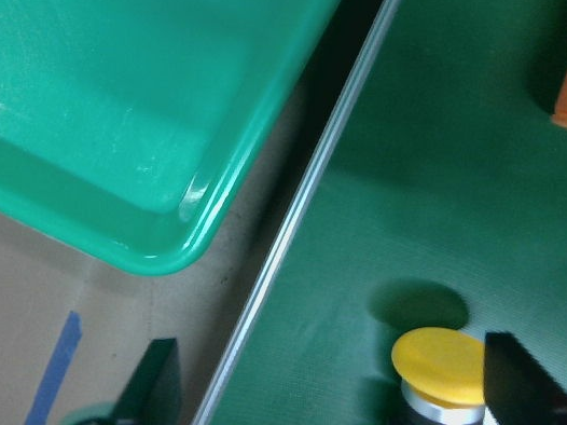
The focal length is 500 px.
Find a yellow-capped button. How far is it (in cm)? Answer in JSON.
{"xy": [438, 360], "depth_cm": 19.2}
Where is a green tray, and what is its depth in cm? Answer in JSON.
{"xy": [129, 46], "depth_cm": 22.4}
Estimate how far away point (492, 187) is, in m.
0.203
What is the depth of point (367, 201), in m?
0.210
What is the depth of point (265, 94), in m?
0.206
